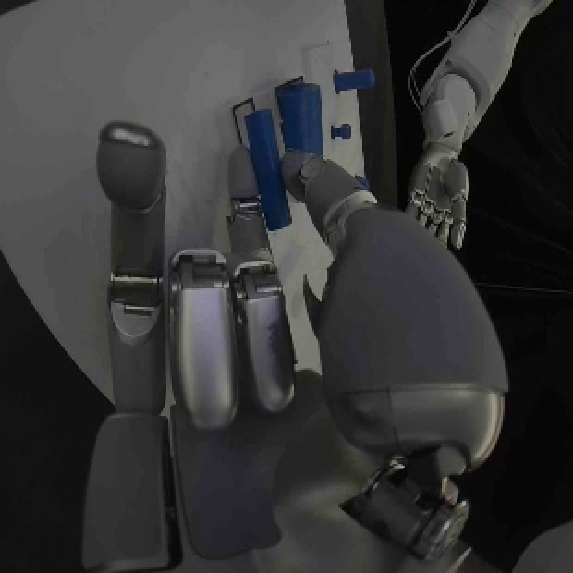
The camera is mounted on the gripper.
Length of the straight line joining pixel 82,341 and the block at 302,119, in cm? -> That's roughly 14.8cm.
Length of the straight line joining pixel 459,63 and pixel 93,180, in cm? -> That's roughly 48.2cm.
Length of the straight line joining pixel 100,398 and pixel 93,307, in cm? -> That's roughly 3.6cm.
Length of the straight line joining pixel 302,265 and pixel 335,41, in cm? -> That's roughly 21.2cm.
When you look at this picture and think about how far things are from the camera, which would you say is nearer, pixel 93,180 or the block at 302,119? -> Closer: pixel 93,180
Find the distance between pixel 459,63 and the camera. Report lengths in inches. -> Around 10.8in.
